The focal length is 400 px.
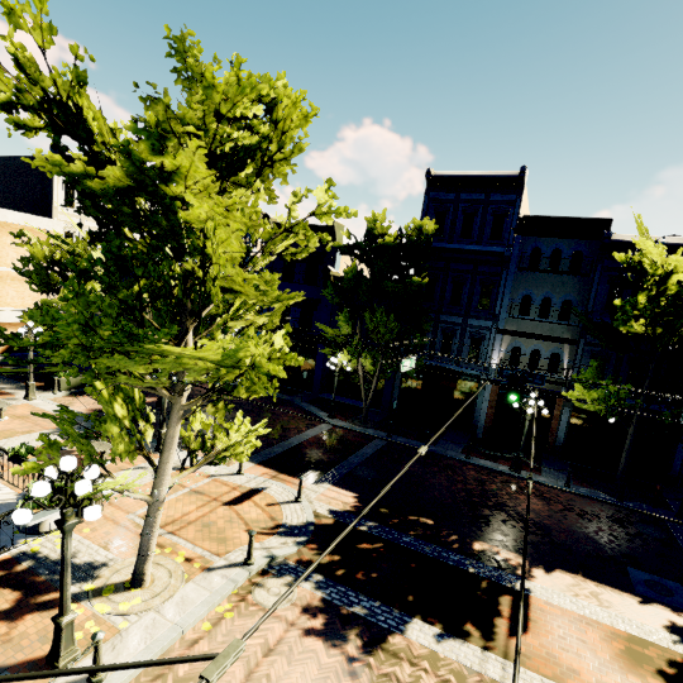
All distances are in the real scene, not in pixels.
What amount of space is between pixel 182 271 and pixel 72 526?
4505 mm

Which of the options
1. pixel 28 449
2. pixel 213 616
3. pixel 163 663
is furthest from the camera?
pixel 28 449

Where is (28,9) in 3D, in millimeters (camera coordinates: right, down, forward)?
(-3524, -3733, 4919)

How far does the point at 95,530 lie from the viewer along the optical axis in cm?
1042

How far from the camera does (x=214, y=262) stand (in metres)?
5.29

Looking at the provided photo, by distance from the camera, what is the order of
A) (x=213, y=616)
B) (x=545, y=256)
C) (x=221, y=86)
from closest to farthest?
1. (x=221, y=86)
2. (x=213, y=616)
3. (x=545, y=256)

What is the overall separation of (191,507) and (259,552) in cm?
292

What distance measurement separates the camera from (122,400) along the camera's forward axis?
8.03 metres

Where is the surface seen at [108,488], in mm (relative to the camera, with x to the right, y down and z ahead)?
(-3778, 2407, 6574)

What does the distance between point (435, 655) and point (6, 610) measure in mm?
8452

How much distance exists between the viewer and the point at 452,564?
10840 mm

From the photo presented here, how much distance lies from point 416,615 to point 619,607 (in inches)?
220

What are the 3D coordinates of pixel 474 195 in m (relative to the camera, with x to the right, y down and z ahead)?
(7.38, -7.97, 22.51)

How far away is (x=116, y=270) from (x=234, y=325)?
116 inches

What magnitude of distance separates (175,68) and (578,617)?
13647mm

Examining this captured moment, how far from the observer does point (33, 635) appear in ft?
23.7

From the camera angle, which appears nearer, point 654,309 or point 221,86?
point 221,86

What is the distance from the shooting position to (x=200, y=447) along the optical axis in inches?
388

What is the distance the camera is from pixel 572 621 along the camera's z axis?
918 centimetres

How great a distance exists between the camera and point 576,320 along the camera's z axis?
20596mm

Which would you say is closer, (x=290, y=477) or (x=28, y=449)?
(x=28, y=449)

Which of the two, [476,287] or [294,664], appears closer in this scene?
[294,664]

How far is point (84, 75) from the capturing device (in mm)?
5195
